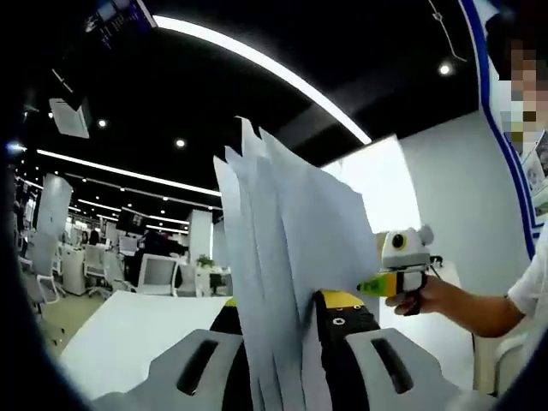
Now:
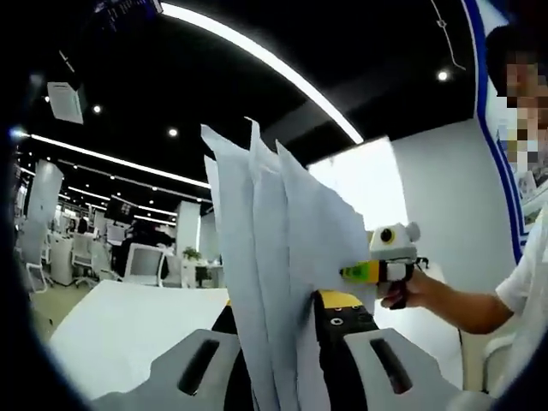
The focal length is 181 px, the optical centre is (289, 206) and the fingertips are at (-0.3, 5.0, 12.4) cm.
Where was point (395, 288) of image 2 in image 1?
[409, 296]
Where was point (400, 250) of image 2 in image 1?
[413, 256]
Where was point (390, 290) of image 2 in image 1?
[404, 298]
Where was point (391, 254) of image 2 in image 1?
[404, 261]
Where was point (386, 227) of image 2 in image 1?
[398, 232]
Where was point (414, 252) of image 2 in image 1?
[428, 256]
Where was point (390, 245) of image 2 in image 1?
[402, 251]
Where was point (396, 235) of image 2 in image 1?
[408, 241]
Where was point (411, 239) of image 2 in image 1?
[424, 243]
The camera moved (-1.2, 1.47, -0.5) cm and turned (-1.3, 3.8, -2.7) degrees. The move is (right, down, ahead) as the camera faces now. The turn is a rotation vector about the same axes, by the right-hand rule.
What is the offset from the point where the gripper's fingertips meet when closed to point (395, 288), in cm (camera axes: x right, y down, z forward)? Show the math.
Same point in image 1: (409, 296)
Lens distortion: too large to triangulate
Depth by eye ~ 25.1 cm
Right of the camera ~ 18.3 cm
Down from the camera ~ 14.4 cm
From the fingertips = (right, down, depth) - fingertips = (18.3, 14.4, 25.1) - (-0.3, 5.0, 12.4) = (18.6, 9.4, 12.7) cm
Between the fingers? no
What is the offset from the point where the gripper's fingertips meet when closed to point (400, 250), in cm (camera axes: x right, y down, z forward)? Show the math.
Same point in image 1: (413, 256)
Lens distortion: too large to triangulate
Depth by eye ~ 25.6 cm
Right of the camera ~ 18.6 cm
Down from the camera ~ 7.4 cm
From the fingertips = (right, down, depth) - fingertips = (18.6, 7.4, 25.6) - (-0.3, 5.0, 12.4) = (18.9, 2.4, 13.2) cm
Between the fingers? no
